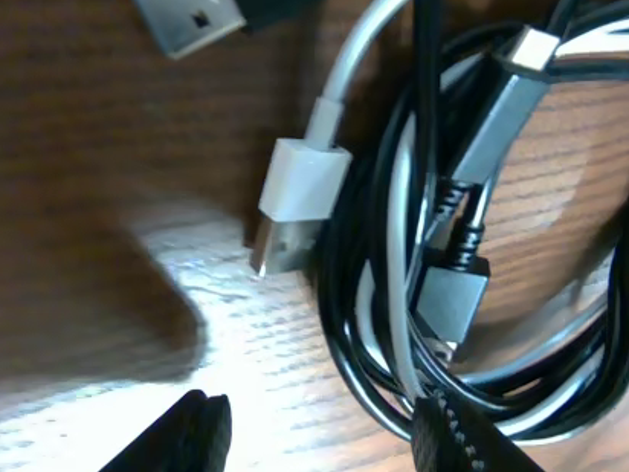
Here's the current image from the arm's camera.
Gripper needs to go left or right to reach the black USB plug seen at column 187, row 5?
Left

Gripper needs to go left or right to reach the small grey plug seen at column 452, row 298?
Right

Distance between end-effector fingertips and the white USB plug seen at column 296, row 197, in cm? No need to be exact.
Roughly 4 cm

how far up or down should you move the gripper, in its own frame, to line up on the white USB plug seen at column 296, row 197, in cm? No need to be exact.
Up 4 cm

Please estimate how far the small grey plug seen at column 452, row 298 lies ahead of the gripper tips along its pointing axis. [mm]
Roughly 20 mm

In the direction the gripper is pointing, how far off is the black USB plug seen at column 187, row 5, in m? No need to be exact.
Roughly 0.01 m

